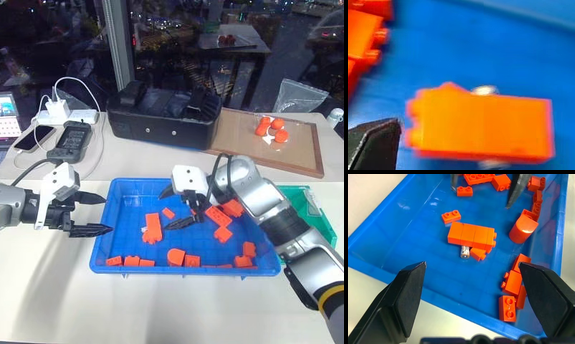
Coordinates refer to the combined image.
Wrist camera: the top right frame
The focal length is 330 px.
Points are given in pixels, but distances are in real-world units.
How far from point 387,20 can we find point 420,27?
20 millimetres

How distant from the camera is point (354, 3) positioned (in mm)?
197

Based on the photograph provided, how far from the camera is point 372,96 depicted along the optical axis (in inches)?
7.16

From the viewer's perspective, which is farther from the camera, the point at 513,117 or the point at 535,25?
the point at 535,25

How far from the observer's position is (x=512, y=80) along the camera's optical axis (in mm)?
200

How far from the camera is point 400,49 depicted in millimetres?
201

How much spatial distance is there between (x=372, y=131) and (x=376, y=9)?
0.13 metres

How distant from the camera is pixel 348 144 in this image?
72 mm

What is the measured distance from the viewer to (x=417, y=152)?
0.14 metres

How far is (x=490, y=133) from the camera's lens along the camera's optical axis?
15.0 centimetres

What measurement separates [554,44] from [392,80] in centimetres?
10.7

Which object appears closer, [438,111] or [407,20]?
[438,111]

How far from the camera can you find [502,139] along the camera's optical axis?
149mm

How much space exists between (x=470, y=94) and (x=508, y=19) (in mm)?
82

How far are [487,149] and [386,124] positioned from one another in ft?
0.22

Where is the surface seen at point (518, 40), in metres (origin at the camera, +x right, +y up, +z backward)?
(0.037, 0.029, -0.214)

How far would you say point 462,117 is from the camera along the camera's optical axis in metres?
0.15

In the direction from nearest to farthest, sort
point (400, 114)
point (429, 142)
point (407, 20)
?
point (429, 142) < point (400, 114) < point (407, 20)

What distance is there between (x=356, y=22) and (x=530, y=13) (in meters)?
0.11

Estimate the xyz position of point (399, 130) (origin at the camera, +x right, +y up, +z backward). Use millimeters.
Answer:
(-19, -14, -101)

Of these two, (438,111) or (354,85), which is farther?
(354,85)

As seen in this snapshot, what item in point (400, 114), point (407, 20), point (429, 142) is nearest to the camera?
point (429, 142)

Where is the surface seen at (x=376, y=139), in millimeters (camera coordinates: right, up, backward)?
(-20, -13, -78)
